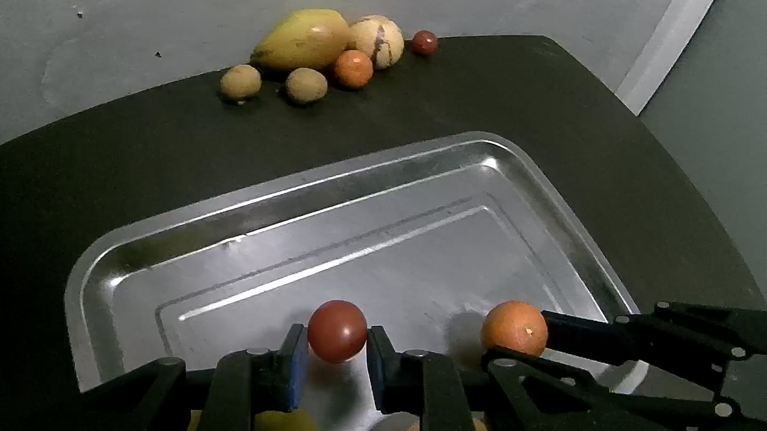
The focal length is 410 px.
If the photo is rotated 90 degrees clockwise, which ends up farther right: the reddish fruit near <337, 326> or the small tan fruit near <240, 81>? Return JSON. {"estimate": "the small tan fruit"}
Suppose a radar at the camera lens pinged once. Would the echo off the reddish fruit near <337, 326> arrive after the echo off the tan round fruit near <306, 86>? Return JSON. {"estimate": "no"}
